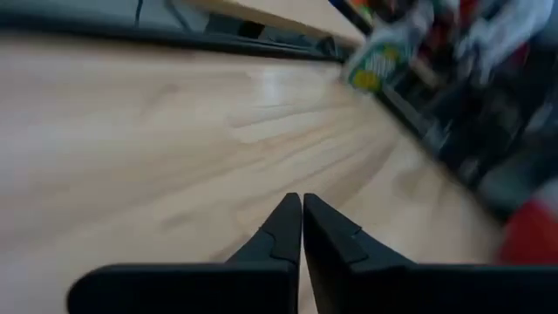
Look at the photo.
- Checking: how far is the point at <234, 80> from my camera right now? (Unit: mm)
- From where the picture was taken, the point at <234, 80> is about 388 mm away.
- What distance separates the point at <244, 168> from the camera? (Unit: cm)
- Seen from the camera, the point at <244, 168> lies at a depth of 29.6 cm.
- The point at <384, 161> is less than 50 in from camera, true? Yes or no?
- yes
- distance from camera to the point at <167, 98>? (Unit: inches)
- The distance from the camera to the point at <167, 98> is 11.4 in.
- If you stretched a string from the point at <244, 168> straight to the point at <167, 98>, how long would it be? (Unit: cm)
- Going straight from the point at <244, 168> to the point at <167, 98> covers 10.7 cm.
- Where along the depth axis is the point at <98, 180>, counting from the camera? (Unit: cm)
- The point at <98, 180> sits 20.0 cm from the camera.
